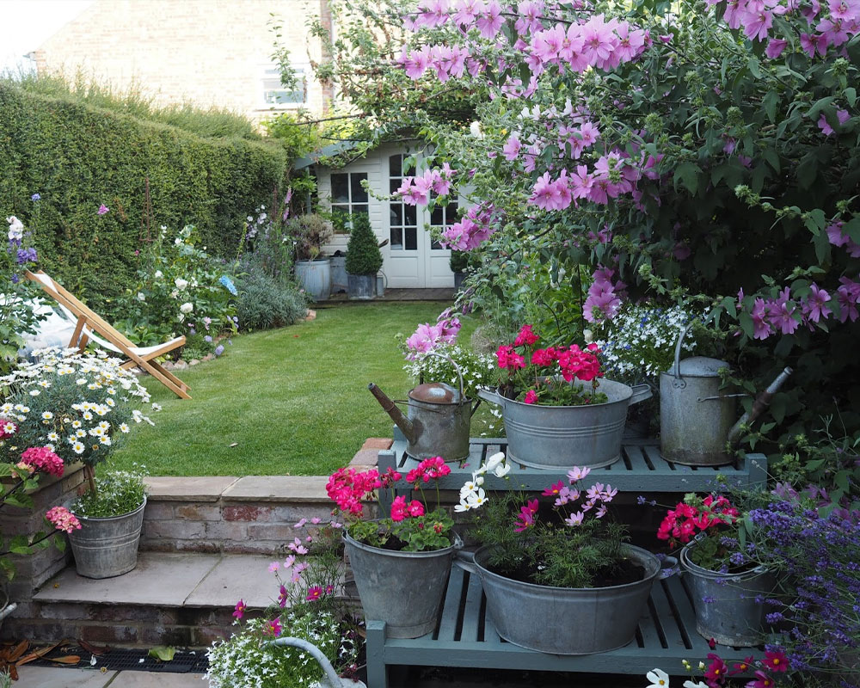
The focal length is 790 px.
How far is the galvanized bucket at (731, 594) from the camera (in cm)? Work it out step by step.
Endpoints: (683, 548), (761, 643)
Real size ≈ 30.9 cm
Apparent size = √((761 − 683)² + (643 − 548)²) = 123 px
Distance from the camera = focal length × real size ÷ apparent size = 790 × 30.9 ÷ 123 = 198.5 cm
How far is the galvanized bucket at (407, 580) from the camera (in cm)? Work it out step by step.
Endpoints: (345, 549), (457, 549)
Real size ≈ 29.4 cm
Apparent size = 457 − 345 = 112 px
Distance from the camera = focal length × real size ÷ apparent size = 790 × 29.4 ÷ 112 = 207.4 cm
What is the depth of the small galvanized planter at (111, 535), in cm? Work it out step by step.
Endpoints: (145, 495), (78, 574)
Real size ≈ 37.5 cm
Apparent size = √((145 − 78)² + (574 − 495)²) = 104 px
Distance from the camera = focal length × real size ÷ apparent size = 790 × 37.5 ÷ 104 = 284.9 cm
